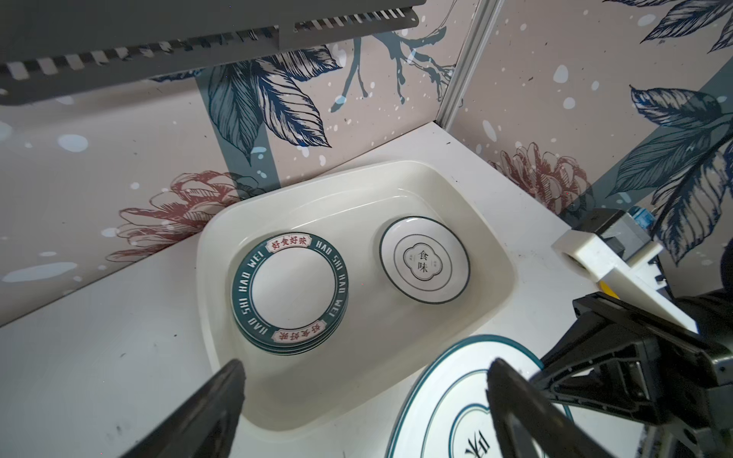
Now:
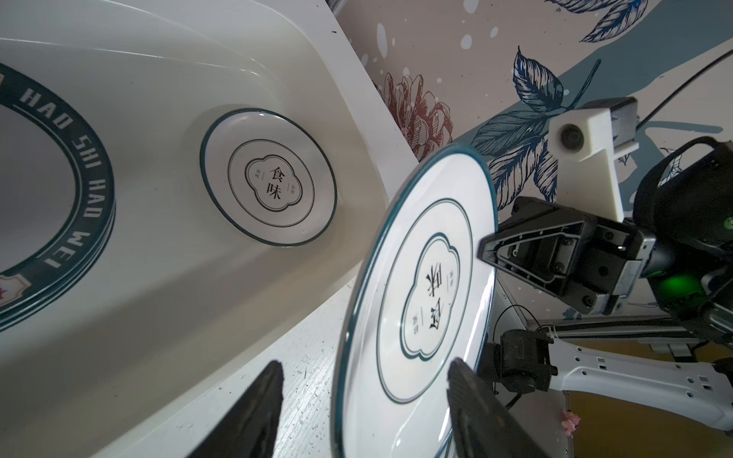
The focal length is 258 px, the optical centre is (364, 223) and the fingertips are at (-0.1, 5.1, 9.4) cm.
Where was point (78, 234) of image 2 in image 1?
[338, 301]
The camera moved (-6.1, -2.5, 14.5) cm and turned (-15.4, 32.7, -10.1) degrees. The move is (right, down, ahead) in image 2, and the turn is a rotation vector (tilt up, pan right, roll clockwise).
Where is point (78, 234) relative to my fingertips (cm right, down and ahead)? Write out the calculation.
Match in image 1: (338, 301)
Lens distortion: small
With the camera's turn undone = (338, 301) rotated by (15.4, -32.7, 10.1) degrees = (154, 217)
Disparity in x = 154 - 78 = 76 px
Pixels from centre = 154 - 364 = -210 px
Depth = (focal length · move right - pixels from centre · move ahead) / disparity = (258 · (-6.1) - (-210) · 14.5) / 76 = (-1573.8 - (-3045)) / 76 = 1471.2 / 76 = 19.4 cm
Right of the camera = (x - centre x) · depth / focal length = (78 - 364) · 19.4 / 258 = -21.5 cm
Down from the camera = (y - centre y) · depth / focal length = (234 - 223) · 19.4 / 258 = 0.8 cm
From the fingertips = (right, down, depth) - fingertips = (-21.5, 0.8, 19.4) - (-0.1, 5.1, 9.4) = (-21.4, -4.3, 10.0) cm
Between the fingers? no
